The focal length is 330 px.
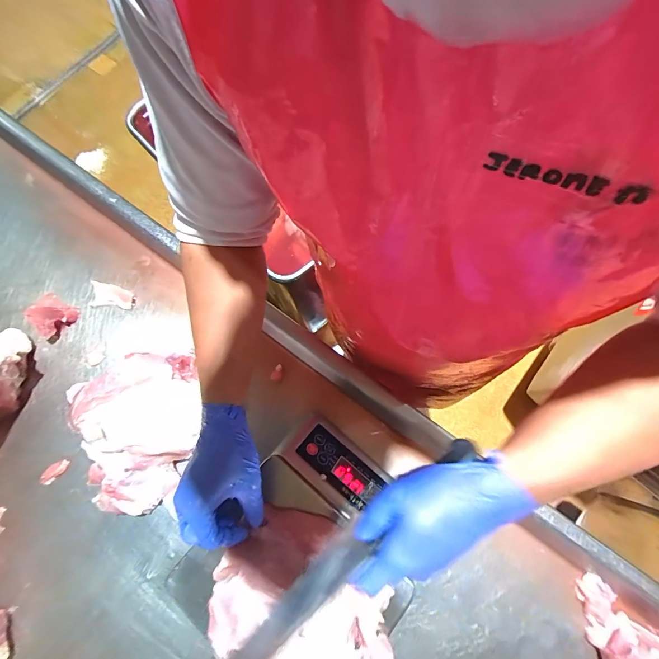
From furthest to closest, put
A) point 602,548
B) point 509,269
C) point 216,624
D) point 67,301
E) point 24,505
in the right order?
1. point 67,301
2. point 24,505
3. point 602,548
4. point 216,624
5. point 509,269

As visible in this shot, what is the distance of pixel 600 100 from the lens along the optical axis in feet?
0.382

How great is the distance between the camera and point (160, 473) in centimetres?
48.4

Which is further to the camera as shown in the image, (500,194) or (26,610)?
(26,610)

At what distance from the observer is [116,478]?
488 mm

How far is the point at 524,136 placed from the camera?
134 mm

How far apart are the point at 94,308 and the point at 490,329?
619 mm

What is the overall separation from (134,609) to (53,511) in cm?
18.8

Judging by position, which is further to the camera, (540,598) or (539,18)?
(540,598)

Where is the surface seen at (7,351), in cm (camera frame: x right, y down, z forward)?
(-48.5, 3.2, 50.3)

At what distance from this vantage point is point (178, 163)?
0.280 meters

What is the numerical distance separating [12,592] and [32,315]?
40.1 centimetres

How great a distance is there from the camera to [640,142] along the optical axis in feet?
0.396

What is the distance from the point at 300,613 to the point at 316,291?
2.288 feet

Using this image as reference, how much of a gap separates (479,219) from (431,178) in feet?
0.111

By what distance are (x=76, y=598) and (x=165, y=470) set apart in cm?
20.7

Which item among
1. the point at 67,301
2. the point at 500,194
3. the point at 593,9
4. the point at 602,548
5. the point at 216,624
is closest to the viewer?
the point at 593,9

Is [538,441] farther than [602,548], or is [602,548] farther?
[602,548]

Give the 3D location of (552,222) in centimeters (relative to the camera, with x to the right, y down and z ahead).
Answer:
(10.5, -5.0, 15.7)

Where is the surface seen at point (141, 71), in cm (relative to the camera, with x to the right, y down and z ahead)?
(-12.5, -17.2, 22.2)

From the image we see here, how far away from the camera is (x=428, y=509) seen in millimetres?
261

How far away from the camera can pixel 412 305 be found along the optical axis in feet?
0.838

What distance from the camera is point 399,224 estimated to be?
0.197 metres
